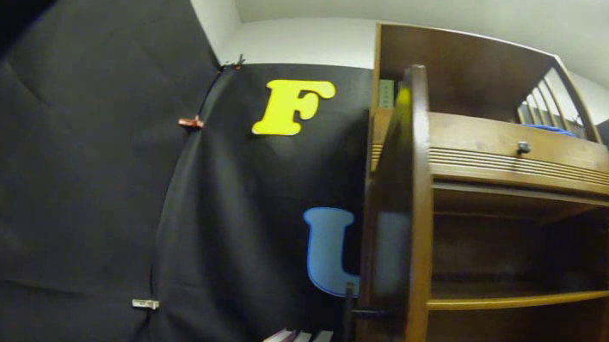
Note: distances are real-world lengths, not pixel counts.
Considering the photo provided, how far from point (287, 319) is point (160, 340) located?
447 millimetres

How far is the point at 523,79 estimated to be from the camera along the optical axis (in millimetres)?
707

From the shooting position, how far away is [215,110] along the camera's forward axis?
107.9cm

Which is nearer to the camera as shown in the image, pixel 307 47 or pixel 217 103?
pixel 217 103

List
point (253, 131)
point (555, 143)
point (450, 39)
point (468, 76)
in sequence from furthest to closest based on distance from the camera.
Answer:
point (253, 131) → point (468, 76) → point (450, 39) → point (555, 143)

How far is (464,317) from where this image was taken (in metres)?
0.578

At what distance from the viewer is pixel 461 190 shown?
42.2 cm

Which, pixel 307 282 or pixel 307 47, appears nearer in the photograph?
pixel 307 282

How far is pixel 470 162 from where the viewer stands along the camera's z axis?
0.420 metres

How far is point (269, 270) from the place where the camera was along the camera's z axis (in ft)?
2.608

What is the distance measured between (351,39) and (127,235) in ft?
6.425

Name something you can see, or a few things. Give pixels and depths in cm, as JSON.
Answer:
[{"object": "cabinet", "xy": [499, 167], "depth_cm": 40.3}]

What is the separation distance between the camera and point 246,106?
109.0 cm

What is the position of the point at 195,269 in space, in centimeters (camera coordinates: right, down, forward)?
(-37.0, 33.9, 79.9)

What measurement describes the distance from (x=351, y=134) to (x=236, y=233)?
0.562 m

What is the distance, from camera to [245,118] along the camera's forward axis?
1.060 m

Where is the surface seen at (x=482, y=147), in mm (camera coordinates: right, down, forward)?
(320, -64, 429)

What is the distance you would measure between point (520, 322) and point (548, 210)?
437 millimetres
